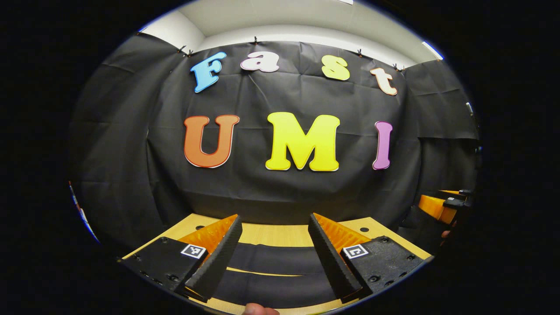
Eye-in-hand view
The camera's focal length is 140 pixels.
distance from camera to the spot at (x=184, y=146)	58.4 centimetres
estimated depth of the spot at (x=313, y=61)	57.7 centimetres
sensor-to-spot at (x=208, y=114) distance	57.9 centimetres
